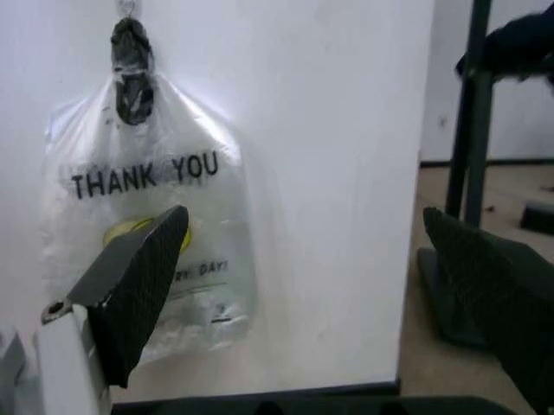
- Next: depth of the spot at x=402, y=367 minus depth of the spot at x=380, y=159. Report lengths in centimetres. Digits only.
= 20.9
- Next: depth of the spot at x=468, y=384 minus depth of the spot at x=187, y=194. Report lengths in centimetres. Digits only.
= 21.2
